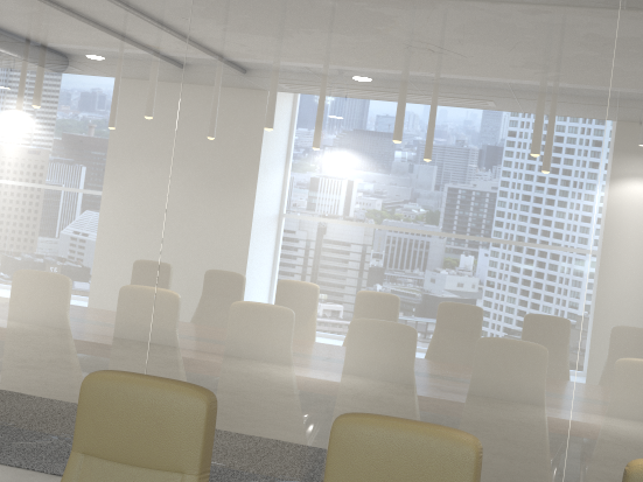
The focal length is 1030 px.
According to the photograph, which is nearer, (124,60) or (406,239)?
(406,239)

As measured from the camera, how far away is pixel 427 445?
286 centimetres

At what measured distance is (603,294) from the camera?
14.6 ft

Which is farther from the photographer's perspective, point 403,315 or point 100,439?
point 403,315

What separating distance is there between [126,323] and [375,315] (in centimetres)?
124

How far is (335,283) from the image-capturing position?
478 cm

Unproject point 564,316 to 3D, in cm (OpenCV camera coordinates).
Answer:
(105, 33, 450)

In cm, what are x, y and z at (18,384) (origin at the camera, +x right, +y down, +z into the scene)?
(-152, 72, 520)

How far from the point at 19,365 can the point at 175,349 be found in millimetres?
850

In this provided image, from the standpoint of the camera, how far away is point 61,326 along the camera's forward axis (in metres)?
5.14

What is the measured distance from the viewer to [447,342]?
4.63m

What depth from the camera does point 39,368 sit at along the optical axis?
517 cm

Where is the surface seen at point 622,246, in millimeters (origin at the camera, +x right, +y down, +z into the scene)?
(1293, 25, 4445)

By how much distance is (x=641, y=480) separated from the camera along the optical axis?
9.13ft

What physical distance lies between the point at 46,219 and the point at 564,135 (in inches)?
101

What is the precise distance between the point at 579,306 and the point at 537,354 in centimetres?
28

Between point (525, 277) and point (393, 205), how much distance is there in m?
0.67

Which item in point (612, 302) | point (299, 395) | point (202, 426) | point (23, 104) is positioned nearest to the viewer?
point (202, 426)

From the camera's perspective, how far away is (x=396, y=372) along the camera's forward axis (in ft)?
15.4

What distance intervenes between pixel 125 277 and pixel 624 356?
7.74 feet

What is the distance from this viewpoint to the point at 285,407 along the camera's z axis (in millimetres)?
4826

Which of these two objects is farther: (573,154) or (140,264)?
(140,264)

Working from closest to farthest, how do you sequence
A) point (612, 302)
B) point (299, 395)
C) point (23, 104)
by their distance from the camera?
point (612, 302), point (299, 395), point (23, 104)
